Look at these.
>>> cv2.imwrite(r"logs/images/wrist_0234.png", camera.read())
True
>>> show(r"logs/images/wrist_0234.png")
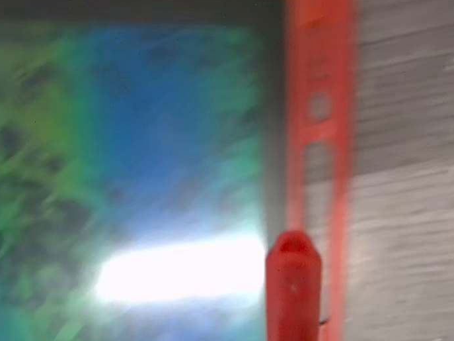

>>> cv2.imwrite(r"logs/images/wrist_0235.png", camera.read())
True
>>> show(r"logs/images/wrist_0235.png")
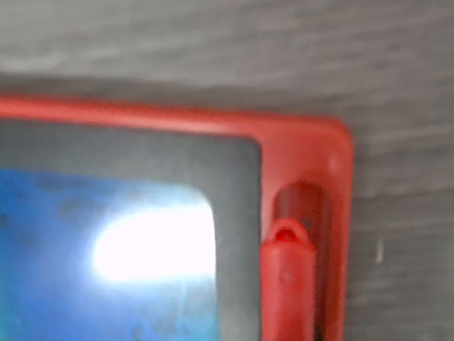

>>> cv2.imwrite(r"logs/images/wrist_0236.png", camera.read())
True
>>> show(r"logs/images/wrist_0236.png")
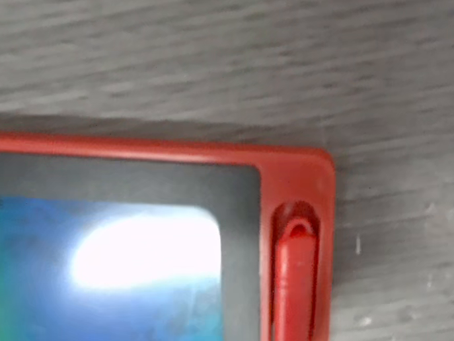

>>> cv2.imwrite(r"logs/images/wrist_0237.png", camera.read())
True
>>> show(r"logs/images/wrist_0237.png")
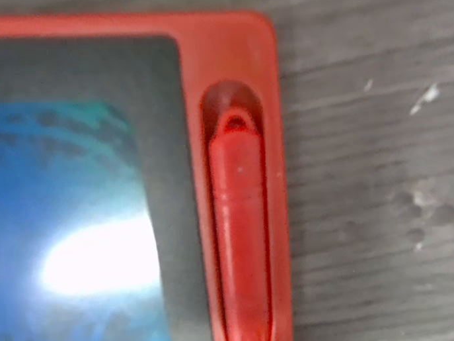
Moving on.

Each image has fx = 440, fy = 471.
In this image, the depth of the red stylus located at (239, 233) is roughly 0.082 metres.
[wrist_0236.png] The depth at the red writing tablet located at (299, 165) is 0.088 metres.
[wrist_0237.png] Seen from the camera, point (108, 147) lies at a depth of 0.081 metres.
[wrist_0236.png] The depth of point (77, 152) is 0.097 metres.
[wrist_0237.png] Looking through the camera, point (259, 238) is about 0.082 metres away.
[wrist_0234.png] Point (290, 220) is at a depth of 0.132 metres.
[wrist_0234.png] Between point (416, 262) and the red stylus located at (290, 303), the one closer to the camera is the red stylus located at (290, 303).
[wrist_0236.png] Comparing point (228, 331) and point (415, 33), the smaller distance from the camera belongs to point (415, 33).
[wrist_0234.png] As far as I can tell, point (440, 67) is 0.107 metres from the camera.
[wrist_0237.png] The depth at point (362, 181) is 0.079 metres.
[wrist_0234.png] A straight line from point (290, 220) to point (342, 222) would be 0.016 metres long.
